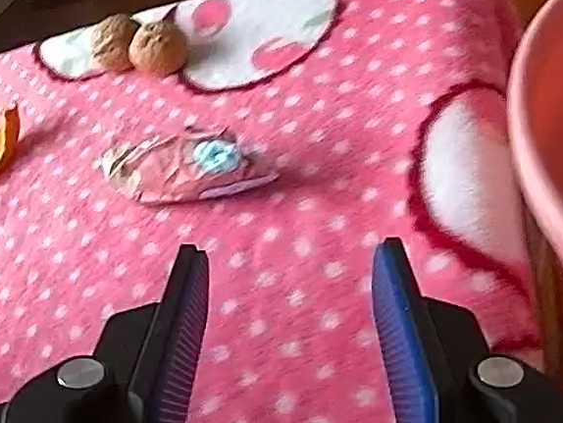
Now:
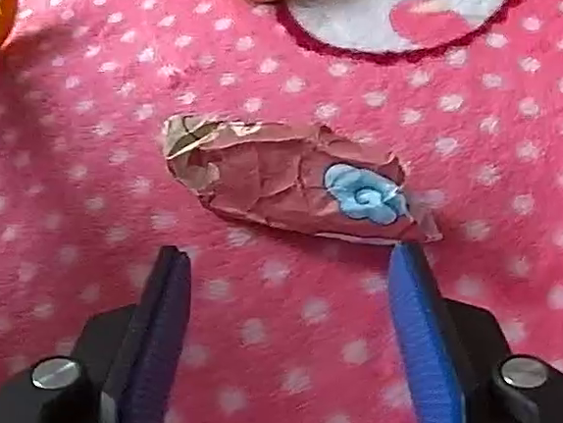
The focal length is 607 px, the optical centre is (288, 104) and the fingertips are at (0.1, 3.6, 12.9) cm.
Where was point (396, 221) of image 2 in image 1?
[238, 166]
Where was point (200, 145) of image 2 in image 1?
[125, 162]
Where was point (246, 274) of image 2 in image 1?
[167, 236]
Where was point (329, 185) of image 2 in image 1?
[197, 159]
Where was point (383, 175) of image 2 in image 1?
[223, 141]
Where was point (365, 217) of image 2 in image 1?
[220, 170]
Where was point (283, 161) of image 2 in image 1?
[170, 154]
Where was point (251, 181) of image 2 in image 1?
[156, 173]
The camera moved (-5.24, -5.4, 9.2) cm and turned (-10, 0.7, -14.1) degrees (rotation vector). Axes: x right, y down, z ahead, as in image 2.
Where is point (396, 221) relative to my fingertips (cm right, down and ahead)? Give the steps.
Match in image 1: (238, 166)
Lens distortion: small
With the camera's turn undone = (238, 166) rotated by (10, -0.7, 14.1) degrees = (230, 46)
Disparity in y = 46 − 221 = -175 px
Pixels from centre = 46 − 104 = -58 px
Depth = (focal length × move down − pixels from centre × move ahead) / disparity = (607 × (-5.4) − (-58) × 9.2) / (-175) = (-3277.8 − (-533.6)) / (-175) = -2744.2 / (-175) = 15.7 cm
Right of the camera = (x − centre x) × depth / focal length = (396 − 288) × 15.7 / 607 = 2.8 cm
Down from the camera = (y − centre y) × depth / focal length = (221 − 104) × 15.7 / 607 = 3.0 cm
From the fingertips = (right, down, depth) − fingertips = (2.8, 3.0, 15.7) − (0.1, 3.6, 12.9) = (2.7, -0.6, 2.8) cm
Between the fingers? no
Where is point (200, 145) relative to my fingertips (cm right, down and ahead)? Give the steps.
Match in image 1: (125, 162)
Lens distortion: small
With the camera's turn undone = (125, 162) rotated by (10, -0.7, 14.1) degrees = (120, 14)
Disparity in y = 14 − 145 = -131 px
Pixels from centre = 14 − 104 = -90 px
Depth = (focal length × move down − pixels from centre × move ahead) / disparity = (607 × (-5.4) − (-90) × 9.2) / (-131) = (-3277.8 − (-828)) / (-131) = -2449.8 / (-131) = 18.7 cm
Right of the camera = (x − centre x) × depth / focal length = (200 − 288) × 18.7 / 607 = -2.7 cm
Down from the camera = (y − centre y) × depth / focal length = (145 − 104) × 18.7 / 607 = 1.3 cm
From the fingertips = (right, down, depth) − fingertips = (-2.7, 1.3, 18.7) − (0.1, 3.6, 12.9) = (-2.8, -2.3, 5.8) cm
Between the fingers? no
